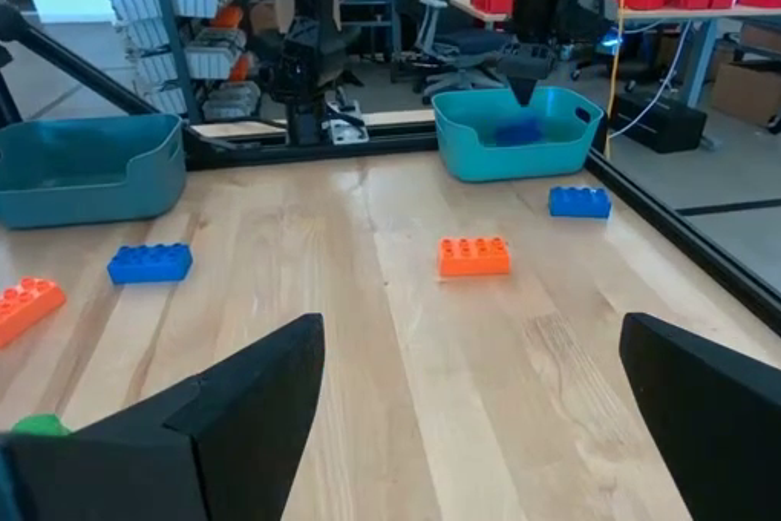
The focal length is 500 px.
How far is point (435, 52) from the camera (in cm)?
347.4
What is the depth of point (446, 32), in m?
3.434
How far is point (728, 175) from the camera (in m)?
2.622
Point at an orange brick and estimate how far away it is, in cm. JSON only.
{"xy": [13, 313], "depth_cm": 37.8}
